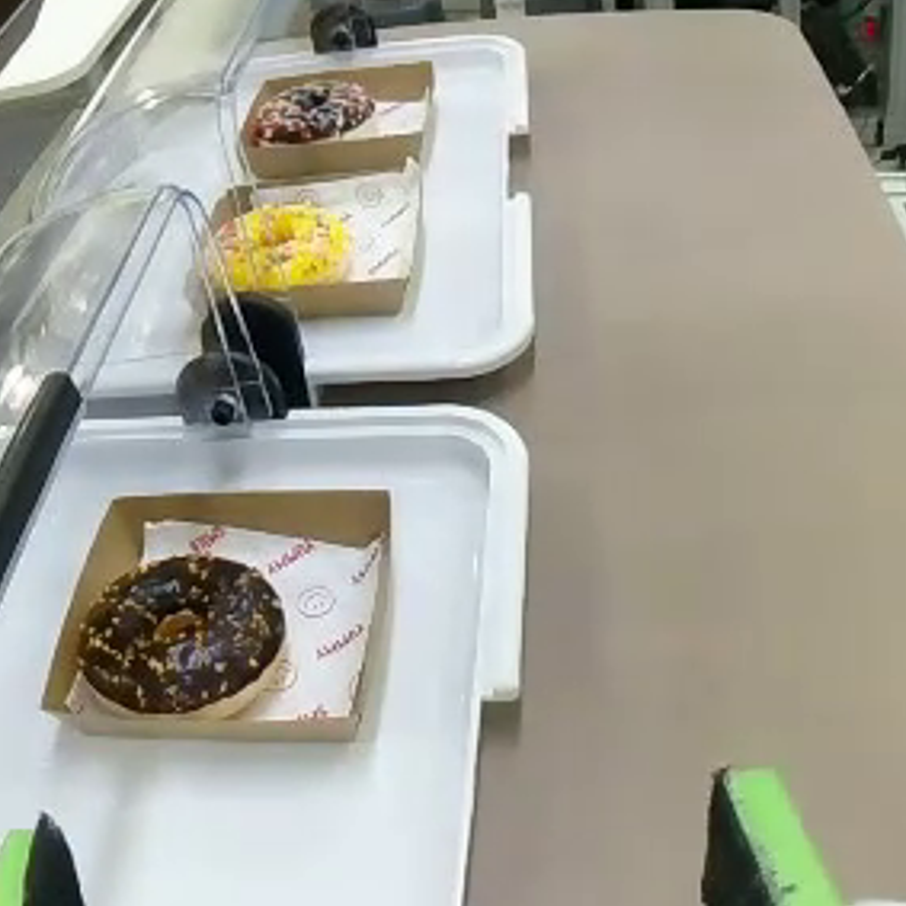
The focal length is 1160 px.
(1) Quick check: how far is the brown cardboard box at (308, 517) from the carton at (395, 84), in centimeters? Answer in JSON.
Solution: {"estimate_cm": 49.1}
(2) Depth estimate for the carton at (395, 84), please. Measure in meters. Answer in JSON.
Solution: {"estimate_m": 0.904}
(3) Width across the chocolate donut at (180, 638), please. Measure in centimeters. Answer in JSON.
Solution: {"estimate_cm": 9.0}
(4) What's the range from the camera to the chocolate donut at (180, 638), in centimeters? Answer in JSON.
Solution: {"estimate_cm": 50.7}
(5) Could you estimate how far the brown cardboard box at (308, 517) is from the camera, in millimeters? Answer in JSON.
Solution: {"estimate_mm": 560}
